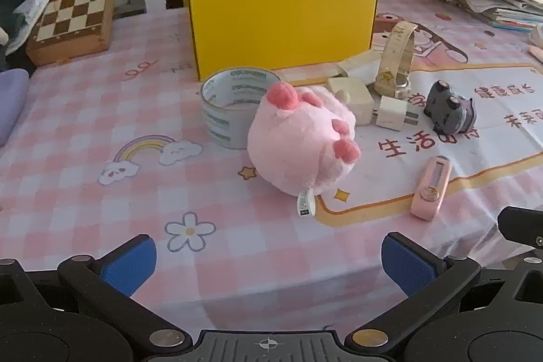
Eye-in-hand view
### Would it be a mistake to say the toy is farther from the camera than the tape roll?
yes

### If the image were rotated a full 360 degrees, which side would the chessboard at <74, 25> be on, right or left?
left

